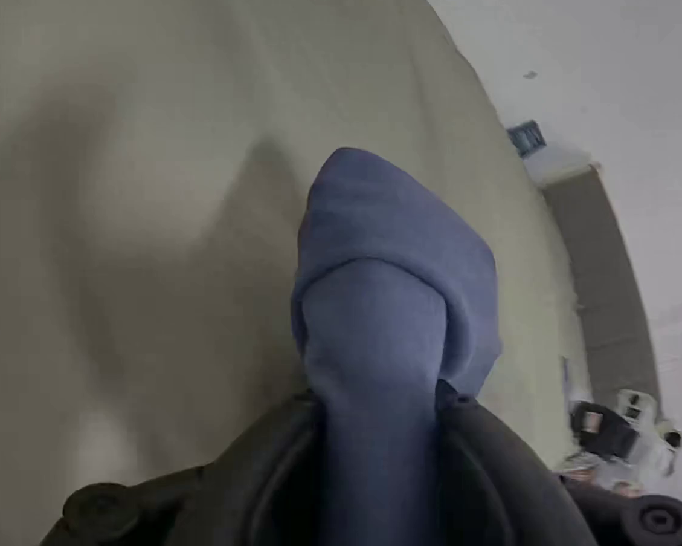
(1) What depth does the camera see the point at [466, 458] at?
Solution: 6.7 centimeters
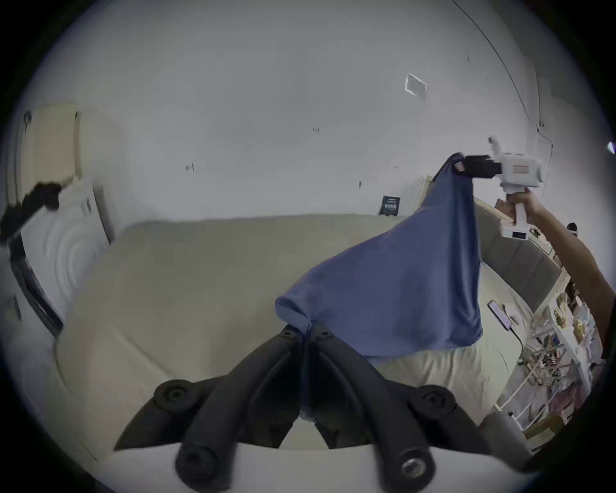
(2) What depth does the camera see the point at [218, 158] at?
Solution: 75.7 centimeters
